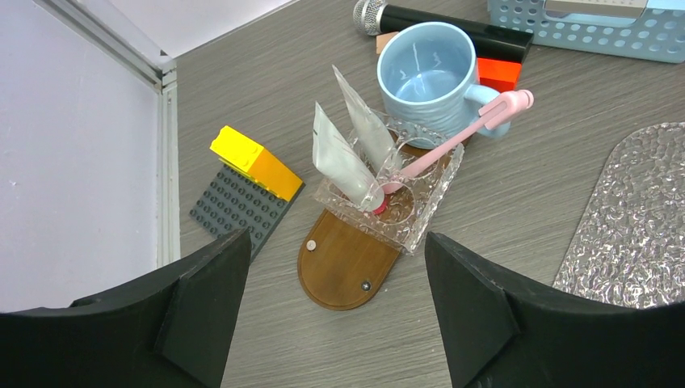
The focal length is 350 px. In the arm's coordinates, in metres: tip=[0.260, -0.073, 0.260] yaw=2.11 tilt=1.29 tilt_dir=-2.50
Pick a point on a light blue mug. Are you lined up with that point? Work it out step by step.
Light blue mug: pixel (431, 74)
Going straight down, the gripper lands at: (413, 299)
Error right in the picture: about 0.047 m
Error up in the picture: about 0.242 m
Picture right, in the arm's axes = (cos(yaw), sin(yaw)) = (cos(2.11), sin(2.11)) = (-0.513, 0.858)
Picture up, in the arm's axes = (-sin(yaw), cos(yaw)) = (-0.858, -0.513)
Move = error right * picture right + error up * picture up = 0.047 * (-0.513, 0.858) + 0.242 * (-0.858, -0.513) = (-0.232, -0.084) m
Target = tip + move = (0.260, -0.073) + (-0.232, -0.084) = (0.028, -0.157) m
Length of the move = sqrt((-0.232)^2 + (-0.084)^2) = 0.247 m
Lined up (within 0.02 m)? 0.247 >= 0.02, so no
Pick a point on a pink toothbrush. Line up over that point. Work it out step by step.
Pink toothbrush: pixel (512, 101)
Going straight down, the gripper lands at: (413, 299)
Error right in the picture: about 0.092 m
Error up in the picture: about 0.093 m
Picture right, in the arm's axes = (cos(yaw), sin(yaw)) = (cos(2.11), sin(2.11)) = (-0.513, 0.858)
Picture up, in the arm's axes = (-sin(yaw), cos(yaw)) = (-0.858, -0.513)
Move = error right * picture right + error up * picture up = 0.092 * (-0.513, 0.858) + 0.093 * (-0.858, -0.513) = (-0.127, 0.031) m
Target = tip + move = (0.260, -0.073) + (-0.127, 0.031) = (0.133, -0.042) m
Length of the move = sqrt((-0.127)^2 + 0.031^2) = 0.131 m
Lined up to begin with (within 0.02 m)? 0.131 >= 0.02, so no
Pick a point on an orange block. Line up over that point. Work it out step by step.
Orange block: pixel (497, 72)
Going straight down, the gripper lands at: (413, 299)
Error right in the picture: about 0.118 m
Error up in the picture: about 0.237 m
Picture right, in the arm's axes = (cos(yaw), sin(yaw)) = (cos(2.11), sin(2.11)) = (-0.513, 0.858)
Picture up, in the arm's axes = (-sin(yaw), cos(yaw)) = (-0.858, -0.513)
Move = error right * picture right + error up * picture up = 0.118 * (-0.513, 0.858) + 0.237 * (-0.858, -0.513) = (-0.264, -0.020) m
Target = tip + move = (0.260, -0.073) + (-0.264, -0.020) = (-0.004, -0.093) m
Length of the move = sqrt((-0.264)^2 + (-0.020)^2) = 0.265 m
Lined up to begin with (within 0.02 m)? 0.265 >= 0.02, so no
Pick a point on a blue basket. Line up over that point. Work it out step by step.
Blue basket: pixel (648, 36)
Going straight down, the gripper lands at: (413, 299)
Error right in the picture: about 0.250 m
Error up in the picture: about 0.229 m
Picture right, in the arm's axes = (cos(yaw), sin(yaw)) = (cos(2.11), sin(2.11)) = (-0.513, 0.858)
Picture up, in the arm's axes = (-sin(yaw), cos(yaw)) = (-0.858, -0.513)
Move = error right * picture right + error up * picture up = 0.250 * (-0.513, 0.858) + 0.229 * (-0.858, -0.513) = (-0.325, 0.097) m
Target = tip + move = (0.260, -0.073) + (-0.325, 0.097) = (-0.065, 0.024) m
Length of the move = sqrt((-0.325)^2 + 0.097^2) = 0.339 m
Lined up to begin with (within 0.02 m)? 0.339 >= 0.02, so no
